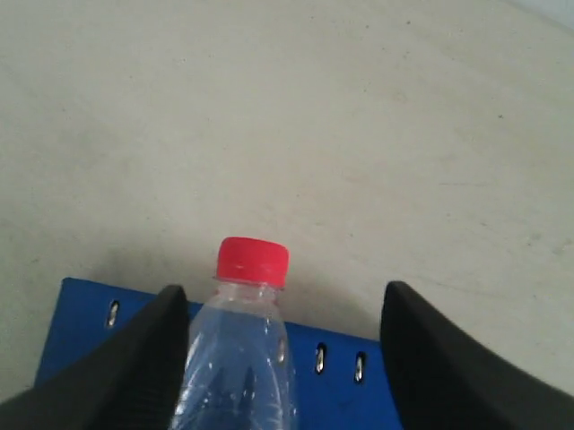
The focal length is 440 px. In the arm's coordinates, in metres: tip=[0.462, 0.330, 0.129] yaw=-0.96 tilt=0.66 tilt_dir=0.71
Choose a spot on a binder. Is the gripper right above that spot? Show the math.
Binder: at (345, 396)
Going straight down, the gripper lands at: (296, 323)
Error right in the image ≈ 0.023 m
Error up in the image ≈ -0.033 m
Image right, in the arm's axes = (cos(yaw), sin(yaw)) = (cos(-0.96), sin(-0.96)) = (0.574, -0.819)
Image up, in the arm's axes = (-sin(yaw), cos(yaw)) = (0.819, 0.574)
Move = error right × image right + error up × image up = 0.023 × (0.574, -0.819) + (-0.033) × (0.819, 0.574) = (-0.014, -0.038) m
New position = tip + move = (0.462, 0.330) + (-0.014, -0.038) = (0.448, 0.292) m
Distance to move = √((-0.014)² + (-0.038)²) = 0.040 m
Lined up (within 0.02 m)? 0.040 ≥ 0.02, so no
